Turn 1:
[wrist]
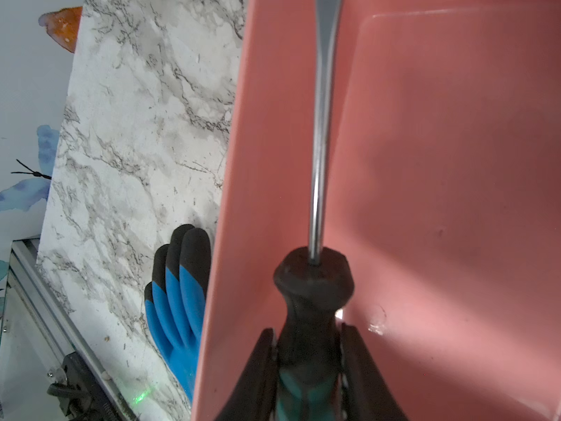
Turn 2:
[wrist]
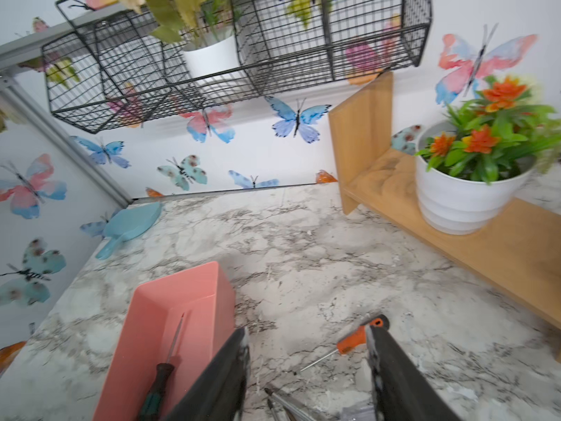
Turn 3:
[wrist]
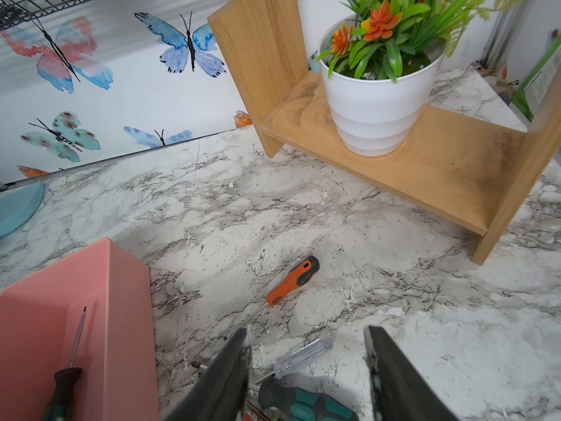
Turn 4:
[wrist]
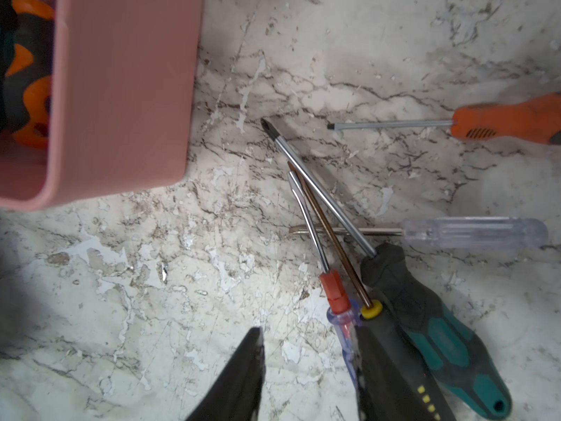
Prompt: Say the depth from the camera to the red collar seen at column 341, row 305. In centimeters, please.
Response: 13.7cm

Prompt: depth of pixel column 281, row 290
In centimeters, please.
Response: 15.7cm

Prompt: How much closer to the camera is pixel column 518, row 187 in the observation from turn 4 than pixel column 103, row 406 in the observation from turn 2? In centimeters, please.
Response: 19.2cm

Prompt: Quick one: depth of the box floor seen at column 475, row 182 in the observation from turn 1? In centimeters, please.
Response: 10.7cm

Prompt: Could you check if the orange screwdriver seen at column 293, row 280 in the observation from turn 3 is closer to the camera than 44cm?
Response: yep

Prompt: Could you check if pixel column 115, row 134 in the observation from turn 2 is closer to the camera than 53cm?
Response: nope

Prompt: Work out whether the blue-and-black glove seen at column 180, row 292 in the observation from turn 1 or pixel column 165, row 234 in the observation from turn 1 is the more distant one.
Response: pixel column 165, row 234 in the observation from turn 1

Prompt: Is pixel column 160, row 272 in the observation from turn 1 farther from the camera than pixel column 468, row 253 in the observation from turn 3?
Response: nope

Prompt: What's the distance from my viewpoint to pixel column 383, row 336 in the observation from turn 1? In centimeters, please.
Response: 13.4cm

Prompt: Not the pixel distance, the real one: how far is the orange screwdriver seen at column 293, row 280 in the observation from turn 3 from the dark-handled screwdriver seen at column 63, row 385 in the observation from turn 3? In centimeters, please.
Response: 31.4cm

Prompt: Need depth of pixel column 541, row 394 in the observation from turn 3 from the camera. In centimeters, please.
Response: 21.0cm

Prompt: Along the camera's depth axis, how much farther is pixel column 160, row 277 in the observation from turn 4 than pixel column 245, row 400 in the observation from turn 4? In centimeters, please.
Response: 8.8cm

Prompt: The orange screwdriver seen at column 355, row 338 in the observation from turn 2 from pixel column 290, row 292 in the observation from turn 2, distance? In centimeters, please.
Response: 13.4cm

